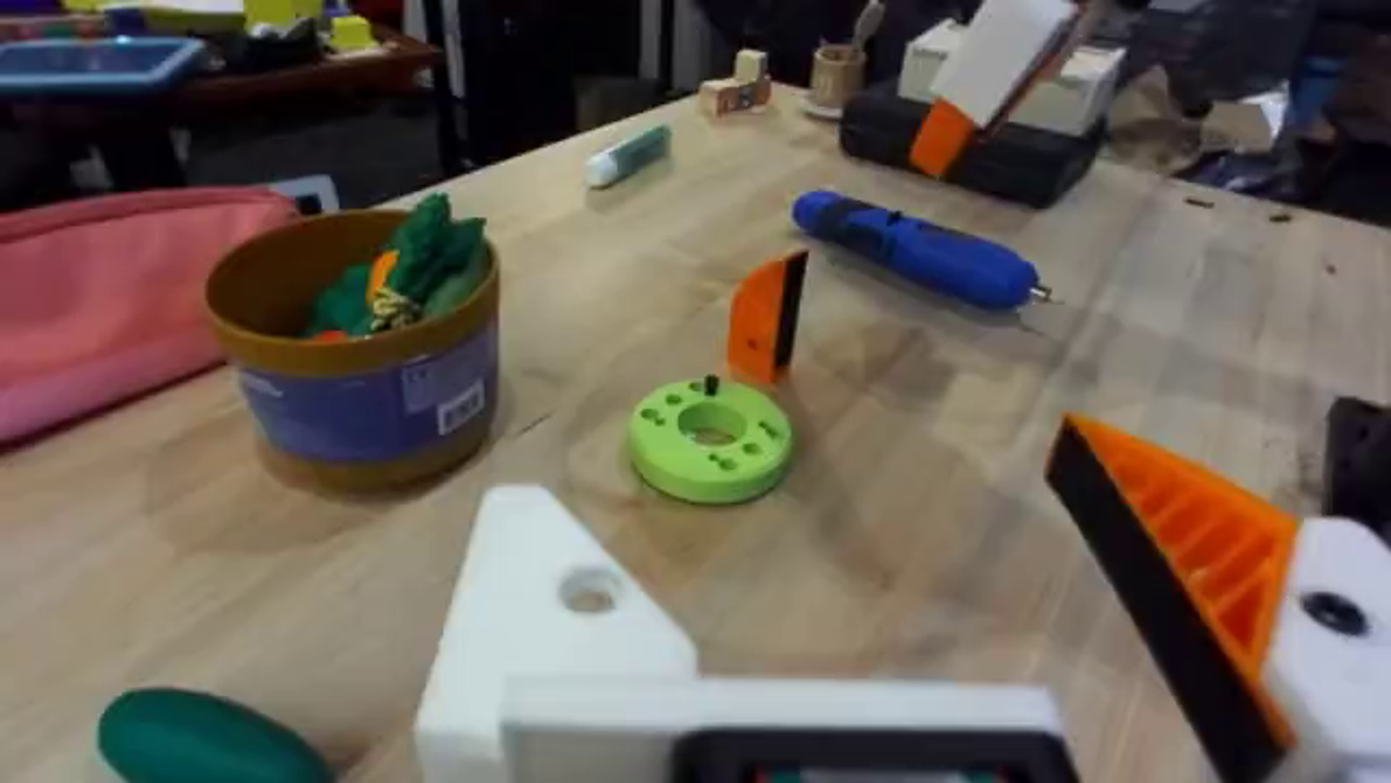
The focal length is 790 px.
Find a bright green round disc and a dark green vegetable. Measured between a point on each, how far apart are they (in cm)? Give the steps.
Bright green round disc: pixel (707, 427), depth ≈ 45.4 cm
Dark green vegetable: pixel (177, 736), depth ≈ 26.6 cm
Difference across the image ≈ 20.7 cm
Depth difference = 45.4 − 26.6 = 18.8 cm
Distance = √(difference across the image² + depth difference²) = √(20.7² + 18.8²) = 28.0 cm
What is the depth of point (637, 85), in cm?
255.5
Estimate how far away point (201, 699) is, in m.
0.281
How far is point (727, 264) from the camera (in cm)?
63.2
